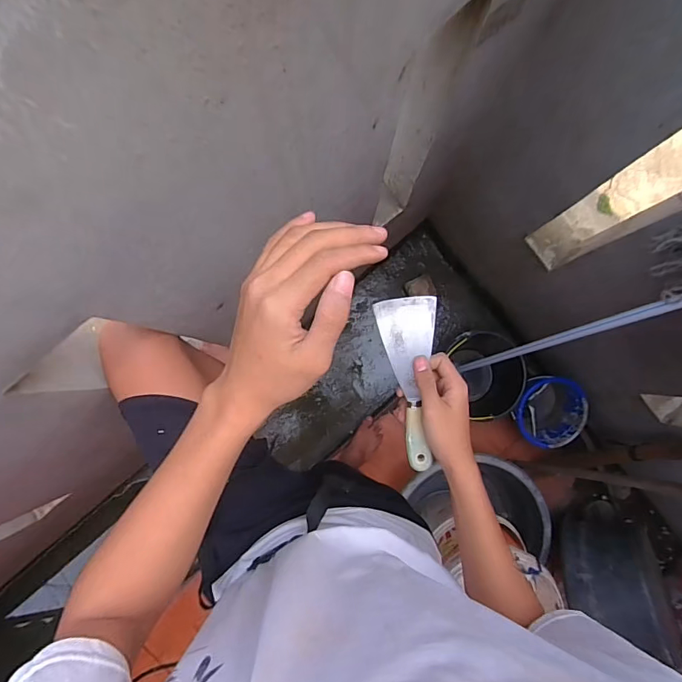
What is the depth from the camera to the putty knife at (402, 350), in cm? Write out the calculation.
Edges: (413, 296), (413, 470)
Actual size across the view ≈ 20.5 cm
Size in pixels = 470 - 296 = 174 px
Focal length ≈ 430 px
Distance from the camera = focal length * actual size / size in pixels = 430 * 20.5 / 174 = 50.7 cm
